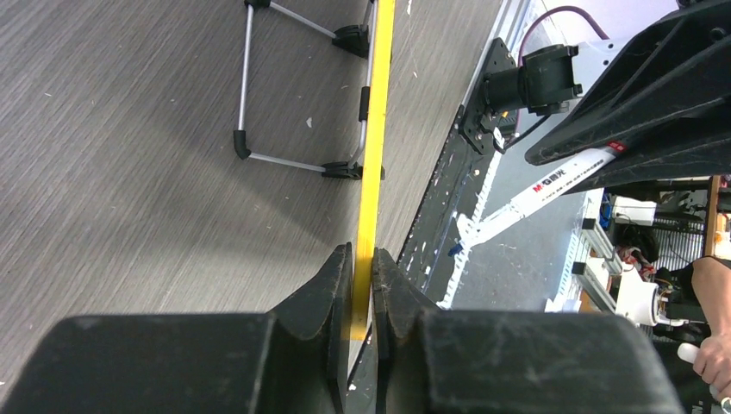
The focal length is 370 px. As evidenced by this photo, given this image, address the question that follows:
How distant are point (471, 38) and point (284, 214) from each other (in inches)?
16.62

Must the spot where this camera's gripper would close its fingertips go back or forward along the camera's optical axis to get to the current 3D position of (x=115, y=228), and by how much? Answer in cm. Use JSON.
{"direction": "forward", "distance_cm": 12.9}

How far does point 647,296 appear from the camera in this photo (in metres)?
0.944

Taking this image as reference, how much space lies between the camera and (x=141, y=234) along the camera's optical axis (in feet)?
0.951

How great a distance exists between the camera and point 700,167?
14.0 cm

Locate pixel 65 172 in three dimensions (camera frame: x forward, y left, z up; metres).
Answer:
(0.259, 0.211, 0.026)

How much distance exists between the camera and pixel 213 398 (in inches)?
1.20

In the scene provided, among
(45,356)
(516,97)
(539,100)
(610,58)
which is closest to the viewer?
(45,356)

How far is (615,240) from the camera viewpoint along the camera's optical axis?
11.762 feet

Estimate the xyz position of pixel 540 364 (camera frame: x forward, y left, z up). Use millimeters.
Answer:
(32, -15, -13)

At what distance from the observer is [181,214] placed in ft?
1.013

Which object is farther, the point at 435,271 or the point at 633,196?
the point at 633,196

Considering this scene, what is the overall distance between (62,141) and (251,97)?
14.9cm

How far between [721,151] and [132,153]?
1.128 ft

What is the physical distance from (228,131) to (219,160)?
2.8 centimetres

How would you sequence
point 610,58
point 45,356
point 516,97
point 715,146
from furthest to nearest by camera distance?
point 516,97, point 610,58, point 715,146, point 45,356

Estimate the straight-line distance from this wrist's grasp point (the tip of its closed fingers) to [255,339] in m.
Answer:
0.111

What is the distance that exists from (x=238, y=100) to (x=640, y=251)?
4.163m

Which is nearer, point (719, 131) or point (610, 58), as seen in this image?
point (719, 131)

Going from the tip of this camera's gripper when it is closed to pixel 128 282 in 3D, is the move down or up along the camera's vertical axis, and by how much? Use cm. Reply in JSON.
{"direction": "down", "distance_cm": 3.8}

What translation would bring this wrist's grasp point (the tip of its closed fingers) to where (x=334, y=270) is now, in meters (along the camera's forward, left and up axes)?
(-0.036, 0.007, -0.001)

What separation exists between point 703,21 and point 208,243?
0.338 m

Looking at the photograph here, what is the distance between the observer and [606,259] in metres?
0.931

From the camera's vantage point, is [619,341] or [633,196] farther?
[633,196]

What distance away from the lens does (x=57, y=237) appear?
0.256m

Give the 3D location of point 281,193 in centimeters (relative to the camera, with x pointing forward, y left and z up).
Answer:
(36.8, 8.3, 1.6)

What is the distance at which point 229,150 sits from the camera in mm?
335
